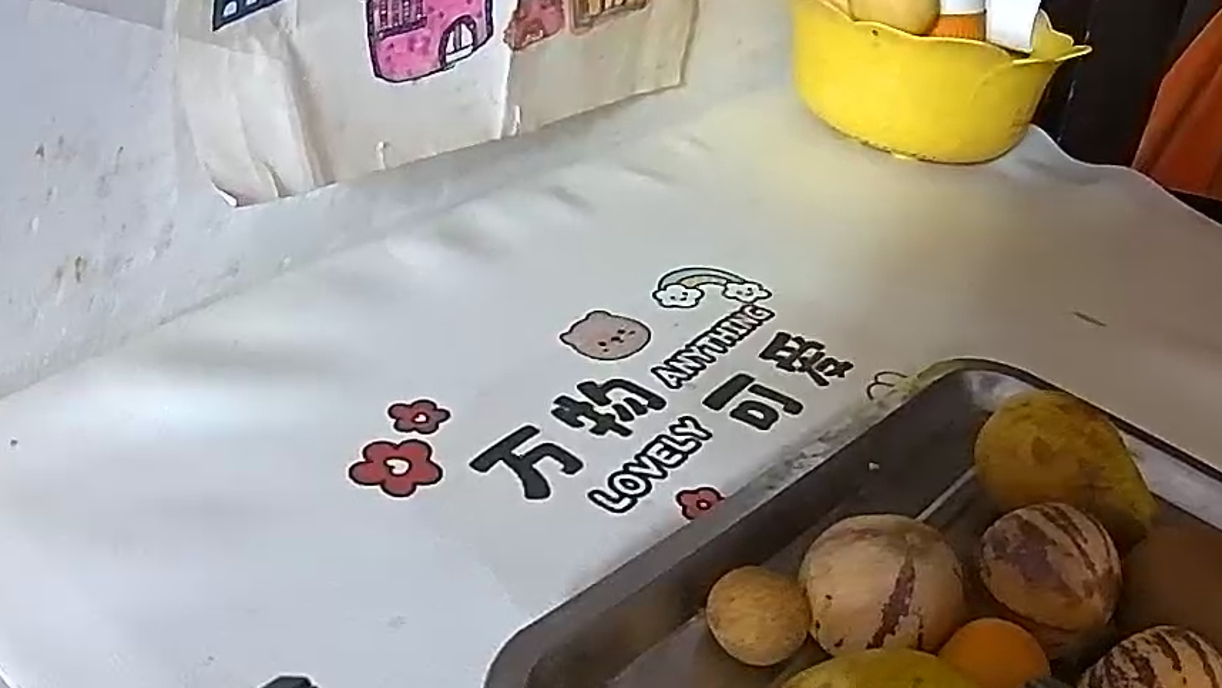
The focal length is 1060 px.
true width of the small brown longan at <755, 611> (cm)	3.0
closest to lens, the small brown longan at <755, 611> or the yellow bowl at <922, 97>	small brown longan
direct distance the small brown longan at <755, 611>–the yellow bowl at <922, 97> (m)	0.444
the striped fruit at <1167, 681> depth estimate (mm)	257
